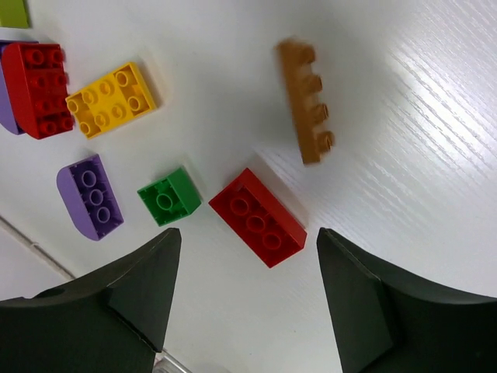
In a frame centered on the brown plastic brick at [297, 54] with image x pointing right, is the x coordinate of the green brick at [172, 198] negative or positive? negative
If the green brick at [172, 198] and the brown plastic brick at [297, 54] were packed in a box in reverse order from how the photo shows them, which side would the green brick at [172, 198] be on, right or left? right
